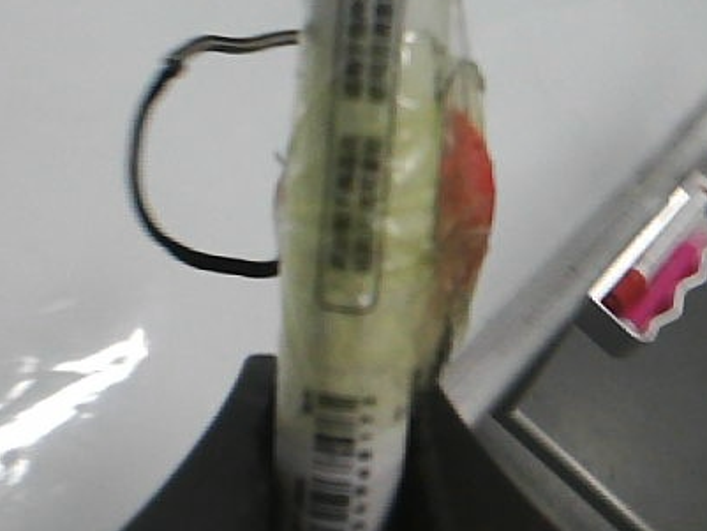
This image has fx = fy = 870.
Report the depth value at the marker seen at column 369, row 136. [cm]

7.7 cm

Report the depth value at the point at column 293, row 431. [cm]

8.5 cm

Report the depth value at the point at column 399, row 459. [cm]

9.1 cm

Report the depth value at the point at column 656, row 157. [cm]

36.3 cm

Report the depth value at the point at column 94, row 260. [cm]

20.1 cm

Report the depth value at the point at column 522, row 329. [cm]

29.4 cm

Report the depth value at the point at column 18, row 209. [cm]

19.1 cm

